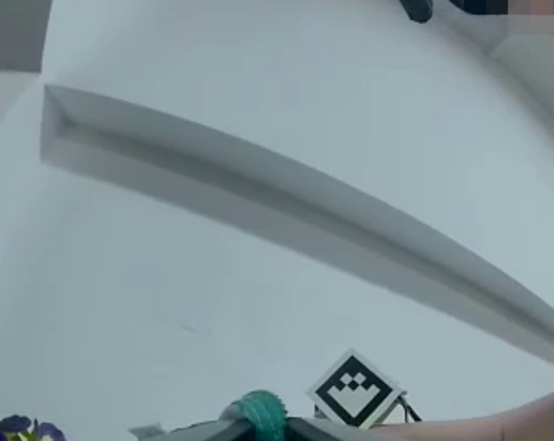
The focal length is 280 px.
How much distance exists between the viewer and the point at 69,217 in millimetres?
626

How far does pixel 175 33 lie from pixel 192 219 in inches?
22.62

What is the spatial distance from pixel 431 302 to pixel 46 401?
1.124m

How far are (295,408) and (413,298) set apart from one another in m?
0.496

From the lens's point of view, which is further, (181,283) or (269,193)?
(269,193)

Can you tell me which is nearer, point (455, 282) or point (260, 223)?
point (260, 223)

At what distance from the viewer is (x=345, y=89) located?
84.9 centimetres

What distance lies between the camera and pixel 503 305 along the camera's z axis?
918mm

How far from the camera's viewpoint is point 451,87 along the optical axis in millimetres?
1108

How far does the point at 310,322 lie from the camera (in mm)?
681

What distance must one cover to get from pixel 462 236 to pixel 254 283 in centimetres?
62.9

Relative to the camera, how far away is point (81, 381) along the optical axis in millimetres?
480

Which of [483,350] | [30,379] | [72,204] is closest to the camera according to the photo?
[30,379]

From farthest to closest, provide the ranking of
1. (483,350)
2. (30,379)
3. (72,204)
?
(483,350) → (72,204) → (30,379)

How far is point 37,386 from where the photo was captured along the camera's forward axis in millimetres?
442

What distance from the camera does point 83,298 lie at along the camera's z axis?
55.9 cm

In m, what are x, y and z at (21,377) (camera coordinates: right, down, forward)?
(-0.610, 0.336, 0.438)

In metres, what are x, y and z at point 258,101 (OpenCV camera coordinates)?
(-0.046, -0.311, 0.725)

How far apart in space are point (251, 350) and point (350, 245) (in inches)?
16.39

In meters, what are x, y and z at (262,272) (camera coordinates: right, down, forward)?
(-0.038, 0.133, 0.702)

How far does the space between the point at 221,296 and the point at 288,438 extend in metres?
0.596

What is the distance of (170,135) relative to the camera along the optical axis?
0.704 m
